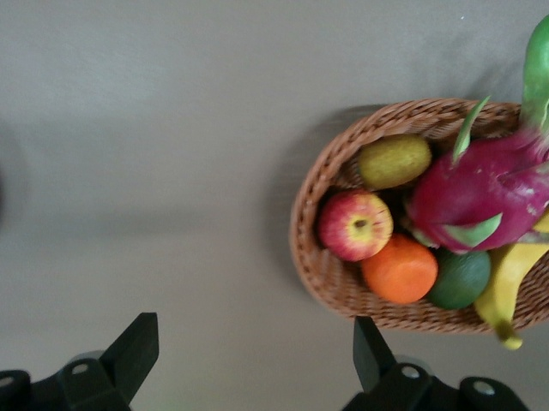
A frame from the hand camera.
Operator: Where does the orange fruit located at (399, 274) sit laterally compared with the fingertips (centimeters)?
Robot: right 13.0
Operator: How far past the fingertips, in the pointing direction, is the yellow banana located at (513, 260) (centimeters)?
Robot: 18.3
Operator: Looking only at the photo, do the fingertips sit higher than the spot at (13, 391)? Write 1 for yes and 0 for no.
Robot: 1
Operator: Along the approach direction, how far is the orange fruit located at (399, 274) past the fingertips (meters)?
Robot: 0.161
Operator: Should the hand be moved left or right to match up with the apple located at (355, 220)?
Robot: right
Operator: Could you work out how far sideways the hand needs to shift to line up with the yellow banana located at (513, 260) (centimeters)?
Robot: right 25.9
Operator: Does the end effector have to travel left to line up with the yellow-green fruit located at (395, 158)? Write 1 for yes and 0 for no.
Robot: 0
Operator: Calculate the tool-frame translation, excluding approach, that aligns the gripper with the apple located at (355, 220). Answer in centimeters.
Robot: right 8.4 / up 3.8
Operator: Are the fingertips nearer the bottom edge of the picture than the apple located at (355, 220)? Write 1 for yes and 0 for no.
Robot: 1
